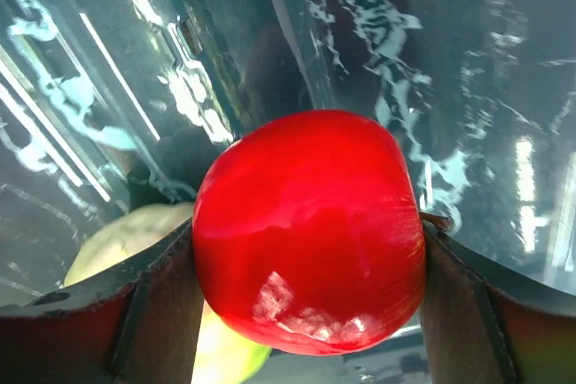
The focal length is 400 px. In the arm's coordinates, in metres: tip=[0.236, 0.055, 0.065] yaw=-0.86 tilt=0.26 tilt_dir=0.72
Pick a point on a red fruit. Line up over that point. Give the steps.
Red fruit: at (310, 244)
Going straight down, the gripper lands at: (312, 227)
Error right in the image ≈ -0.001 m
Error up in the image ≈ 0.027 m (measured in the arm's xy plane; from this camera angle, the point appears below the landing spot)
Image right, in the arm's axes = (cos(yaw), sin(yaw)) = (cos(-0.86), sin(-0.86)) = (0.652, -0.758)
Image up, in the arm's axes = (-sin(yaw), cos(yaw)) = (0.758, 0.652)
Move = error right × image right + error up × image up = -0.001 × (0.652, -0.758) + 0.027 × (0.758, 0.652) = (0.020, 0.018) m
Goal = tip + move = (0.236, 0.055) + (0.020, 0.018) = (0.256, 0.073) m
Length of the move = √(0.020² + 0.018²) = 0.027 m
Already lined up (within 0.02 m)? 0.027 ≥ 0.02, so no
